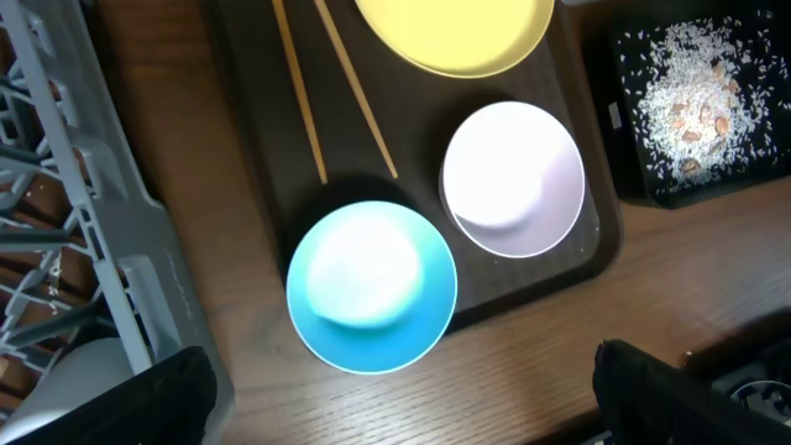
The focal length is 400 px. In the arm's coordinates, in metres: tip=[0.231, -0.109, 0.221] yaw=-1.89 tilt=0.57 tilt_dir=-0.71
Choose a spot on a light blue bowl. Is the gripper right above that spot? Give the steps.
Light blue bowl: at (375, 249)
Spot straight below the gripper: (327, 284)
Offset right in the image ≈ 0.037 m
Offset up in the image ≈ 0.028 m
Image right, in the arm's axes = (cos(yaw), sin(yaw)) = (cos(-1.89), sin(-1.89)) = (-0.314, -0.949)
Image up, in the arm's axes = (-sin(yaw), cos(yaw)) = (0.949, -0.314)
Move = offset right × image right + offset up × image up = 0.037 × (-0.314, -0.949) + 0.028 × (0.949, -0.314) = (0.015, -0.044) m
New position = tip + move = (0.231, -0.109) + (0.015, -0.044) = (0.246, -0.153) m
Length of the move = √(0.015² + (-0.044)²) = 0.046 m
Lined up (within 0.02 m)? 0.046 ≥ 0.02, so no
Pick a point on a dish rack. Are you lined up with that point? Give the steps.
Dish rack: at (64, 144)
Spot straight below the gripper: (327, 284)
Offset right in the image ≈ -0.135 m
Offset up in the image ≈ 0.076 m
Image right, in the arm's axes = (cos(yaw), sin(yaw)) = (cos(-1.89), sin(-1.89)) = (-0.314, -0.949)
Image up, in the arm's axes = (-sin(yaw), cos(yaw)) = (0.949, -0.314)
Move = offset right × image right + offset up × image up = -0.135 × (-0.314, -0.949) + 0.076 × (0.949, -0.314) = (0.115, 0.104) m
New position = tip + move = (0.231, -0.109) + (0.115, 0.104) = (0.346, -0.005) m
Length of the move = √(0.115² + 0.104²) = 0.155 m
Lined up (within 0.02 m)? 0.155 ≥ 0.02, so no
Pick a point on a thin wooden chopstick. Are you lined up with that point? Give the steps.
Thin wooden chopstick: at (352, 79)
Spot straight below the gripper: (327, 284)
Offset right in the image ≈ 0.016 m
Offset up in the image ≈ 0.165 m
Image right, in the arm's axes = (cos(yaw), sin(yaw)) = (cos(-1.89), sin(-1.89)) = (-0.314, -0.949)
Image up, in the arm's axes = (-sin(yaw), cos(yaw)) = (0.949, -0.314)
Move = offset right × image right + offset up × image up = 0.016 × (-0.314, -0.949) + 0.165 × (0.949, -0.314) = (0.152, -0.067) m
New position = tip + move = (0.231, -0.109) + (0.152, -0.067) = (0.383, -0.176) m
Length of the move = √(0.152² + (-0.067)²) = 0.166 m
Lined up (within 0.02 m)? 0.166 ≥ 0.02, so no
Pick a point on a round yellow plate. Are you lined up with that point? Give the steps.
Round yellow plate: at (462, 37)
Spot straight below the gripper: (327, 284)
Offset right in the image ≈ 0.110 m
Offset up in the image ≈ 0.212 m
Image right, in the arm's axes = (cos(yaw), sin(yaw)) = (cos(-1.89), sin(-1.89)) = (-0.314, -0.949)
Image up, in the arm's axes = (-sin(yaw), cos(yaw)) = (0.949, -0.314)
Move = offset right × image right + offset up × image up = 0.110 × (-0.314, -0.949) + 0.212 × (0.949, -0.314) = (0.167, -0.171) m
New position = tip + move = (0.231, -0.109) + (0.167, -0.171) = (0.398, -0.280) m
Length of the move = √(0.167² + (-0.171)²) = 0.239 m
Lined up (within 0.02 m)? 0.239 ≥ 0.02, so no
